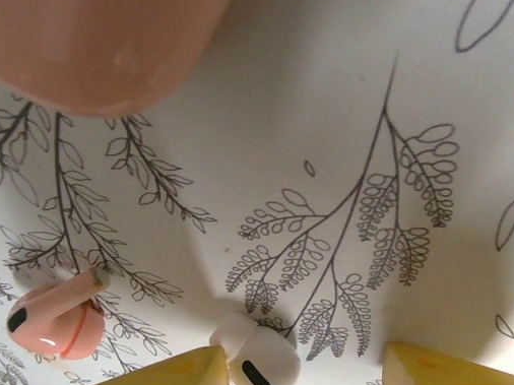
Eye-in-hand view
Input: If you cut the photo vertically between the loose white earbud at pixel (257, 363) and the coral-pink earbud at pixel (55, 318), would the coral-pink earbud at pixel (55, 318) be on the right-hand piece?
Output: No.
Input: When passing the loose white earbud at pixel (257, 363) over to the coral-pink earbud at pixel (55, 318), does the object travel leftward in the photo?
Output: Yes.
